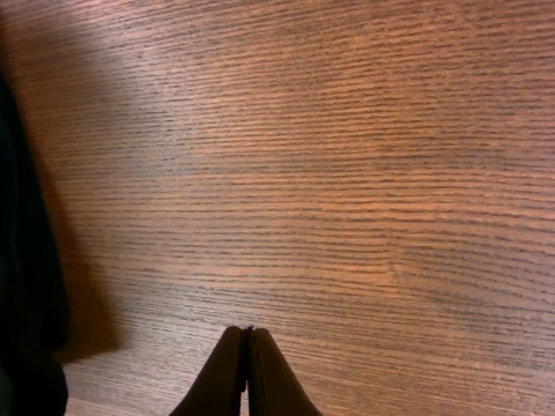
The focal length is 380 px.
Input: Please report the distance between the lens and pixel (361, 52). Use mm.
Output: 130 mm.
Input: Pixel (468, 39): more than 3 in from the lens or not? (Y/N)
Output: Y.
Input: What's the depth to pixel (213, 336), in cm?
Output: 17.4 cm.
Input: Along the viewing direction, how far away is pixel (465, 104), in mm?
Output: 126 mm.
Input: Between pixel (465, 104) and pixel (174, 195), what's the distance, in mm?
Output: 115 mm.
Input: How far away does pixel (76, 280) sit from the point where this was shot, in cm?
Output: 18.8 cm.
